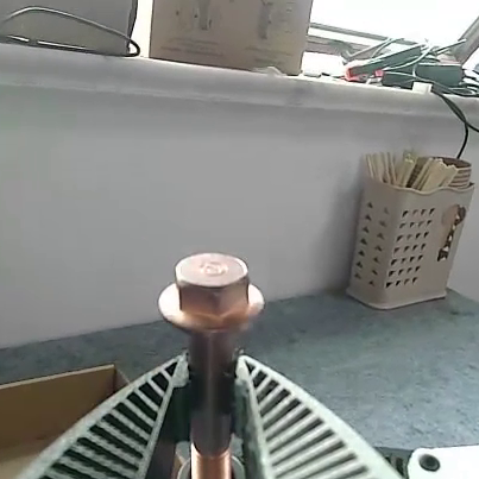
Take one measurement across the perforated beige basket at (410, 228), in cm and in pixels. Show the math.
Physical span ≈ 13.5 cm
Opposite edges: (356, 236), (454, 250)
Span in the image = √((454 - 356)² + (250 - 236)²) = 99 px
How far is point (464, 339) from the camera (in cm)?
62.8
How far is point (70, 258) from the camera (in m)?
0.505
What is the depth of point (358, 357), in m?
0.562
